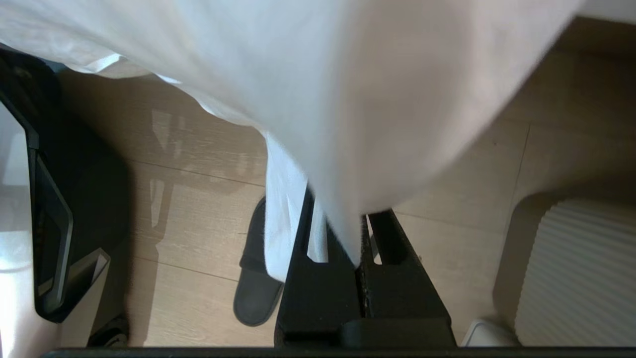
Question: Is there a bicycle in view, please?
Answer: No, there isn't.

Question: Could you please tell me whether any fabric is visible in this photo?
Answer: Yes, there is.

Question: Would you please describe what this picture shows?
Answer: A black gripper is at a piece of white cloth above a light wooden floor, with a dark slipper below, a black object on the left and a pale ribbed object on the right.

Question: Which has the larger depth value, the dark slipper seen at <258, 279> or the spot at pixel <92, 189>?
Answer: The dark slipper seen at <258, 279>.

